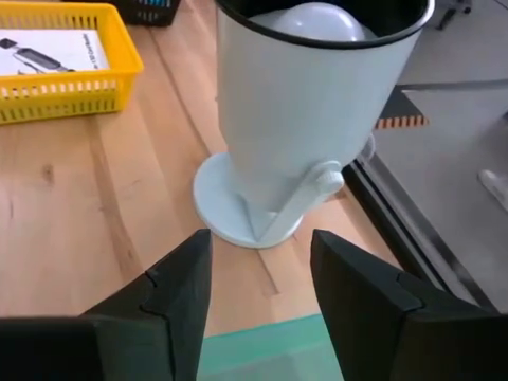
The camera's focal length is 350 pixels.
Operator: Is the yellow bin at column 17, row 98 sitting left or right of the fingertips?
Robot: left
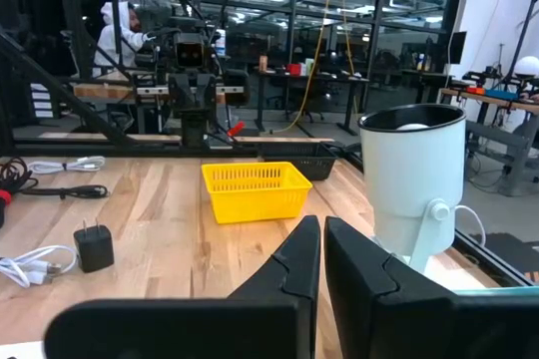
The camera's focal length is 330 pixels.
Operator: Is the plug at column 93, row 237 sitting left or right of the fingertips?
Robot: left
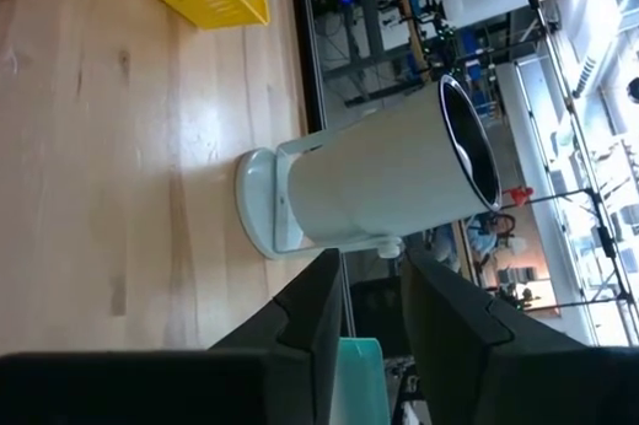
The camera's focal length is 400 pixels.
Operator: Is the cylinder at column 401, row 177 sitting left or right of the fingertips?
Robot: right
